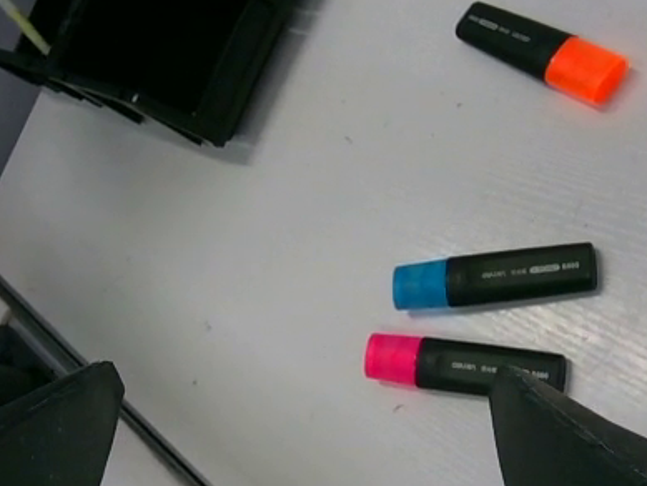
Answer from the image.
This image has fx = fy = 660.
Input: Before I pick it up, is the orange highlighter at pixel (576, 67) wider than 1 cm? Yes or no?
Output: Yes
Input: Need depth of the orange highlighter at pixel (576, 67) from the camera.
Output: Maybe 32.7 cm.
